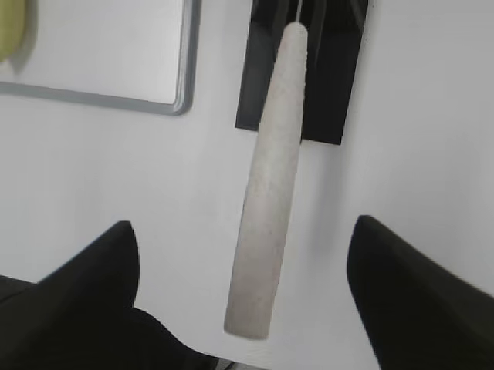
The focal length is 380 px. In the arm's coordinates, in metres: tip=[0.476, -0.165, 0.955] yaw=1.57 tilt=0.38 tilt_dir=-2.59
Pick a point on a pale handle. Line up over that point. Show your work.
Pale handle: at (265, 193)
Going straight down, the gripper lands at: (256, 230)
Offset right in the picture ≈ 0.003 m
Offset up in the picture ≈ 0.014 m
Picture right, in the arm's axes = (cos(yaw), sin(yaw)) = (cos(1.57), sin(1.57)) = (0.001, 1.000)
Picture up, in the arm's axes = (-sin(yaw), cos(yaw)) = (-1.000, 0.001)
Move = offset right * picture right + offset up * picture up = 0.003 * (0.001, 1.000) + 0.014 * (-1.000, 0.001) = (-0.014, 0.003) m
Goal = tip + move = (0.476, -0.165) + (-0.014, 0.003) = (0.462, -0.162) m
Distance to move = sqrt((-0.014)^2 + 0.003^2) = 0.014 m
Already lined up (within 0.02 m)? 0.014 < 0.02, so yes
